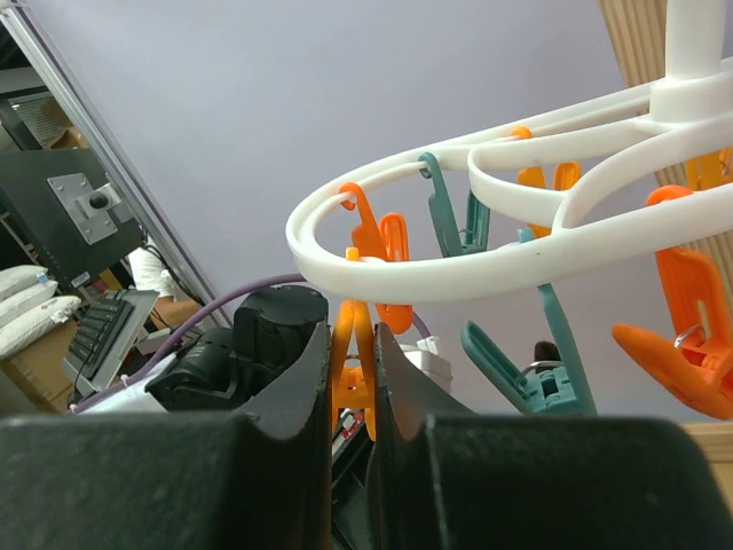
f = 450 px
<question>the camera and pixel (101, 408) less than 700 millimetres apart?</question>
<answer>yes</answer>
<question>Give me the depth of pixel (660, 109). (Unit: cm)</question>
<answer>17.1 centimetres from the camera.</answer>
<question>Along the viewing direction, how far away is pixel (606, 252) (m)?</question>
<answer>0.115 metres or so.</answer>
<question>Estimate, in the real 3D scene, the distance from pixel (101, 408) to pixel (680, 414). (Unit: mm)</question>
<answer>About 700 millimetres apart.</answer>
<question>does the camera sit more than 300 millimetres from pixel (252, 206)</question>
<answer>yes</answer>
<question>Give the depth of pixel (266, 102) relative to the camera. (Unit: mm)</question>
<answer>Around 567 millimetres.</answer>
